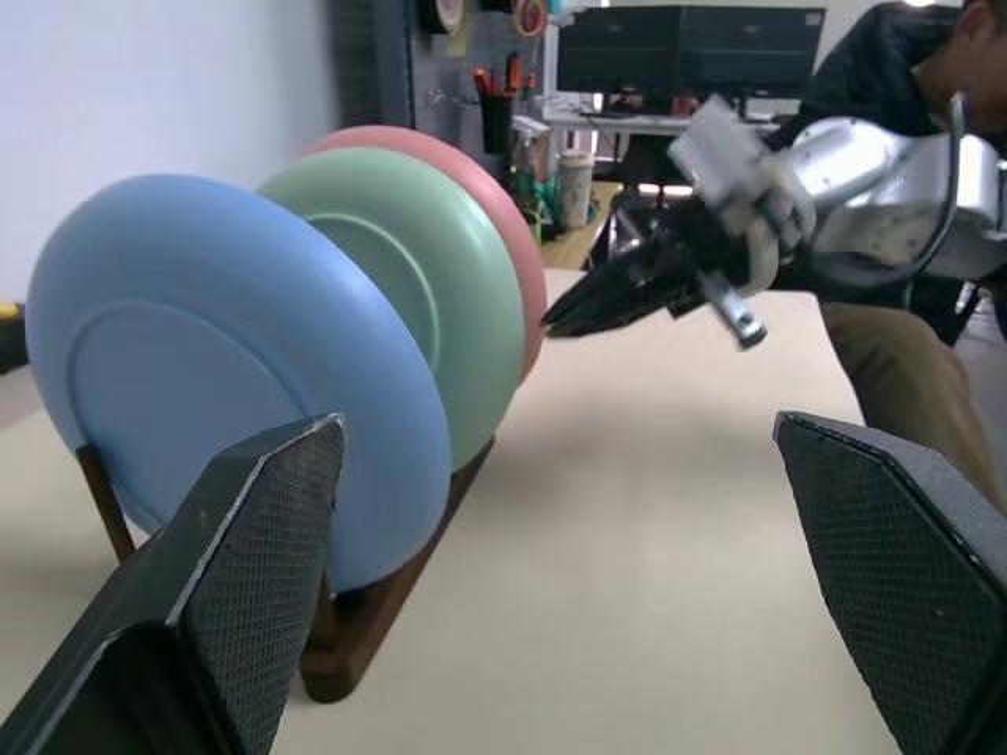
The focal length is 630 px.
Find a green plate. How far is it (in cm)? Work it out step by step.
Pixel: (397, 216)
Endpoints: (334, 149), (511, 398)
Span in pixels = sqrt((511 - 334)^2 + (398 - 149)^2) = 305 px
Physical span: about 14.9 cm
Depth = focal length * physical span / span in pixels = 630 * 14.9 / 305 = 30.8 cm
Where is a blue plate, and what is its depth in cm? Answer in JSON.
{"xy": [197, 321], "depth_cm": 20.3}
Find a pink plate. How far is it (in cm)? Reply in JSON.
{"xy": [417, 145], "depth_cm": 30.7}
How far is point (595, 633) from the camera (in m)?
0.277
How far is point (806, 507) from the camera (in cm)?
9.4
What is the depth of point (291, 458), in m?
0.081
